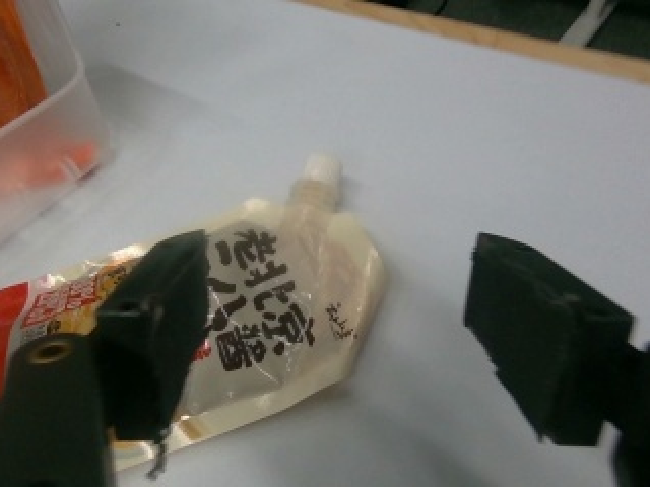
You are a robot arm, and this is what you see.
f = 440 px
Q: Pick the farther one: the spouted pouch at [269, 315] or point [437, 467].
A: the spouted pouch at [269, 315]
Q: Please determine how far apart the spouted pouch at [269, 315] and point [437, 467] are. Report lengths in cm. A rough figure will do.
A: 7 cm
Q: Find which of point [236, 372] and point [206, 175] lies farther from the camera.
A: point [206, 175]
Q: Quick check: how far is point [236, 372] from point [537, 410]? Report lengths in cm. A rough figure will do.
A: 10 cm
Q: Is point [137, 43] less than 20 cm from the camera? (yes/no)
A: no
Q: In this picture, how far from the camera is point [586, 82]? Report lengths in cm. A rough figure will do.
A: 24 cm
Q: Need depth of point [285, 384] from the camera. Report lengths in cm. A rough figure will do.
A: 15 cm
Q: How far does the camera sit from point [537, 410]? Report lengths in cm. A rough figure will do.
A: 8 cm
